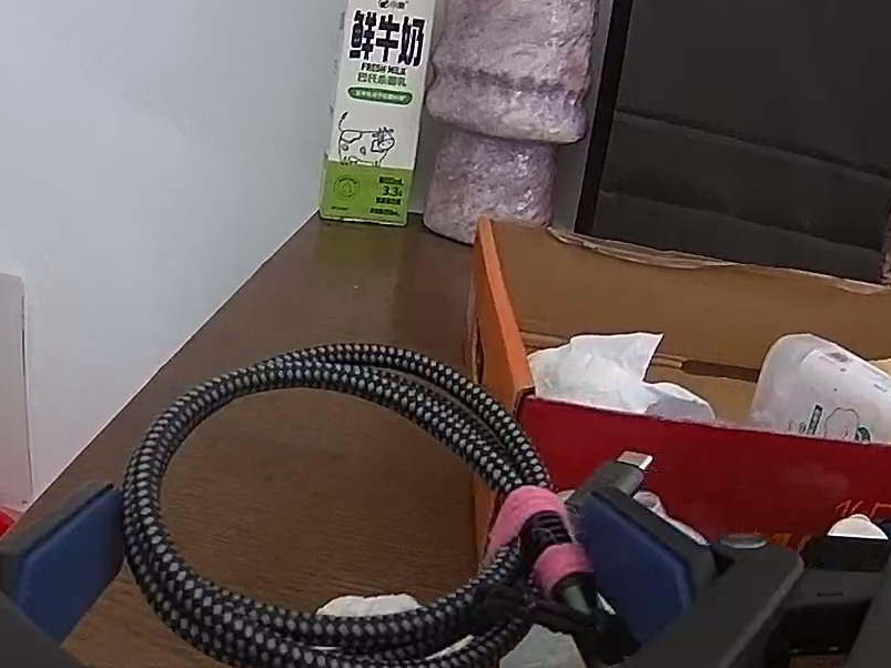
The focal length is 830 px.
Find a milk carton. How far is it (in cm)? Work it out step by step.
Position in the image: (384, 48)
Endpoints: (337, 78), (424, 90)
Apparent size = √((424 - 337)² + (90 - 78)²) = 88 px
Actual size ≈ 7.1 cm
Distance = focal length × actual size / apparent size = 830 × 7.1 / 88 = 67.0 cm
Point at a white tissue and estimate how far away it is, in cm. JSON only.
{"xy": [594, 368], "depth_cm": 33.3}
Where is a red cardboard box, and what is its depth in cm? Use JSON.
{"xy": [544, 287], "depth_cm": 46.0}
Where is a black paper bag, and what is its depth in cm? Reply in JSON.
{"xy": [766, 32], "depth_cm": 57.7}
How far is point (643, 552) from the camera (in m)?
0.116
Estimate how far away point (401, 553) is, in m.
0.278
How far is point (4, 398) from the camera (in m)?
0.948
